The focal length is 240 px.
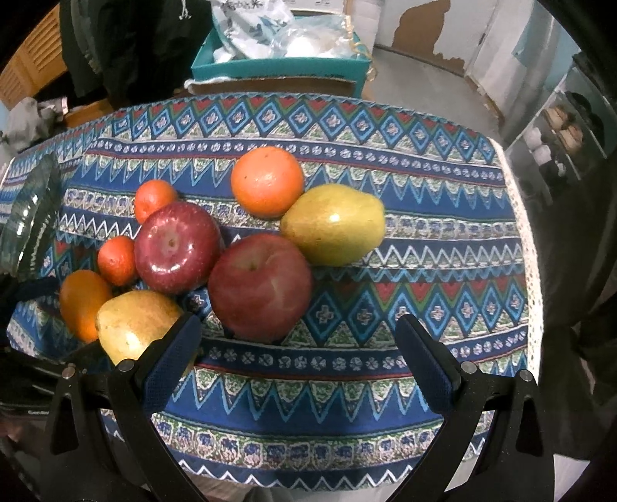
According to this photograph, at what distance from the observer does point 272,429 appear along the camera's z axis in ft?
0.462

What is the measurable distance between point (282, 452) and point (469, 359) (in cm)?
18.7

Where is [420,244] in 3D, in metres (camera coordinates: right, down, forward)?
(0.118, -0.005, 0.210)

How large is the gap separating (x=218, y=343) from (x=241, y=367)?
0.089 ft

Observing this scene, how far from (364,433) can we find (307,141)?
0.282m

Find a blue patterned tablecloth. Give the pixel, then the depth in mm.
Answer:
[424,239], 211 mm

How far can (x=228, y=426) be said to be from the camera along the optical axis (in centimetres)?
13.8

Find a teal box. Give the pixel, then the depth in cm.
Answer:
[278, 66], 34.1 cm

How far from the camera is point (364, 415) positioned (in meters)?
0.152

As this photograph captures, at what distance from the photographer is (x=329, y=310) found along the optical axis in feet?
0.629

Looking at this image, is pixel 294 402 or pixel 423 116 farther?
pixel 423 116

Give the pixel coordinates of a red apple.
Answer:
(260, 286)

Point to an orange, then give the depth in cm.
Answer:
(267, 182), 17.5 cm

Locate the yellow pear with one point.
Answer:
(135, 324)

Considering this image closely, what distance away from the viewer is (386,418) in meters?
0.150

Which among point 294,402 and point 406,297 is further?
point 406,297

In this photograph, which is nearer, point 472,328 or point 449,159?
point 472,328

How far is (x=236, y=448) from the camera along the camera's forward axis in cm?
12.7

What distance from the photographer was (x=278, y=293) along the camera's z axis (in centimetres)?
13.6

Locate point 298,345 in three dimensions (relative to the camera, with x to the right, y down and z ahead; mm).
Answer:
(0, 76, 179)

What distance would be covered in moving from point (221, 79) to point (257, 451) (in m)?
0.534

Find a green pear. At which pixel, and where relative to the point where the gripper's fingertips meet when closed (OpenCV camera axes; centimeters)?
[334, 224], offset (2.3, -5.4, 3.3)

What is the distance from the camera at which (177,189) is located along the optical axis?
221mm
